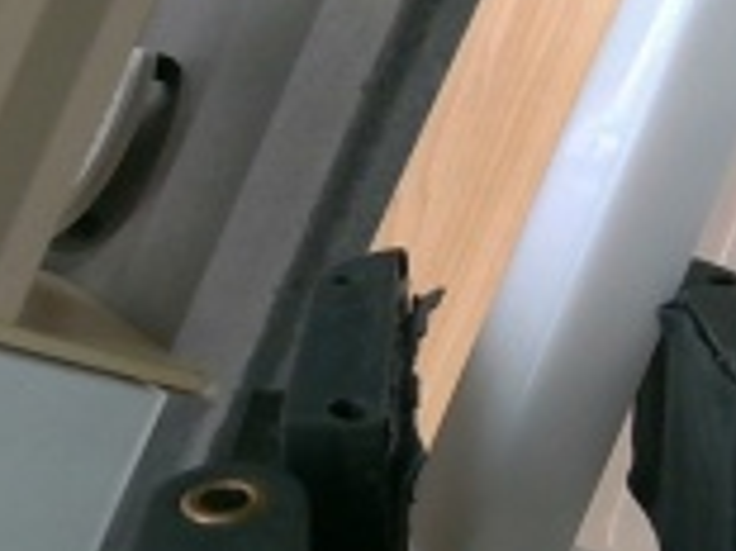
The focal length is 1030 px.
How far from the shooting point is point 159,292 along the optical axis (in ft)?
5.823

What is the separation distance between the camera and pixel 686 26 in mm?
94

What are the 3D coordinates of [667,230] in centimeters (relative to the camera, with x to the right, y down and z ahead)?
(2.8, -0.4, 9.5)

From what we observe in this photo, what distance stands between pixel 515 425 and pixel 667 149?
0.095 ft

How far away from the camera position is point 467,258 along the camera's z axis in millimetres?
458

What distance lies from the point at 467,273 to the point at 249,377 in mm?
1108

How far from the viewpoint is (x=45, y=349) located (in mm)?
1429

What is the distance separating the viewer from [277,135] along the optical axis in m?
1.661

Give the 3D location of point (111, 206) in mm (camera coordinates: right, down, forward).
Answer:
(-481, -130, 1974)

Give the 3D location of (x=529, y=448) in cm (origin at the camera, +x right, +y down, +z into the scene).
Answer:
(1.5, 1.6, 9.4)

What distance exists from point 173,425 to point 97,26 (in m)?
0.589

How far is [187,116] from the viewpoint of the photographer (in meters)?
1.875

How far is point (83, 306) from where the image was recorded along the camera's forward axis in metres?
1.794

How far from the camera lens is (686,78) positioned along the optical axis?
0.309 feet

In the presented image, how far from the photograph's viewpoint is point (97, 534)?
5.072 feet
